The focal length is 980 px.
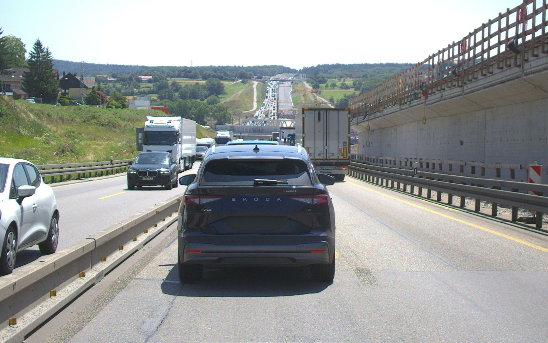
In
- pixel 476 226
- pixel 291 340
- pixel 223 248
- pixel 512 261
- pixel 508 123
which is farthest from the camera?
pixel 508 123

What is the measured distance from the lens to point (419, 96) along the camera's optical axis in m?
55.8

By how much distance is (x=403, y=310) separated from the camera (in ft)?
31.2

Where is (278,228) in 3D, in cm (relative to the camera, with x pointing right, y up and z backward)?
(7, -64, -1039)

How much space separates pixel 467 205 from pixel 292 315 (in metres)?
20.9

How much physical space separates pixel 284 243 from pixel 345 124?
42.4 m

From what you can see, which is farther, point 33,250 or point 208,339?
point 33,250

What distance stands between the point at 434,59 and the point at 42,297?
43.9 meters

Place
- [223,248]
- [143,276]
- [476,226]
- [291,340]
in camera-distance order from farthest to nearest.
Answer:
1. [476,226]
2. [143,276]
3. [223,248]
4. [291,340]

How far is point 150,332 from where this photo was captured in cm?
834

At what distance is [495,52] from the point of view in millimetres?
35667

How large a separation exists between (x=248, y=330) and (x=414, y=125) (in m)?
59.4

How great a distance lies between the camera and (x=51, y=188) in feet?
44.9

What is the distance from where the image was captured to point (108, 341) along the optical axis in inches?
314

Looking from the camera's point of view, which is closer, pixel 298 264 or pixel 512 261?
pixel 298 264

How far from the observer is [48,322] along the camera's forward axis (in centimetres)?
841

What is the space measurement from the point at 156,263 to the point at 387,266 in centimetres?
315

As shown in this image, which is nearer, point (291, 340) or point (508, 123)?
point (291, 340)

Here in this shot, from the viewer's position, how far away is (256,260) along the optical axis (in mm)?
10286

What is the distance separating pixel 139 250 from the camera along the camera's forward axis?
1423cm

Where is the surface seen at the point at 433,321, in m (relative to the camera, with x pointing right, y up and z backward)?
(1.48, -1.39, -8.99)

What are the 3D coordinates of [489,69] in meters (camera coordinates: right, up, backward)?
(8.27, 3.74, -37.17)

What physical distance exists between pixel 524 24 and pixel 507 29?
1938mm
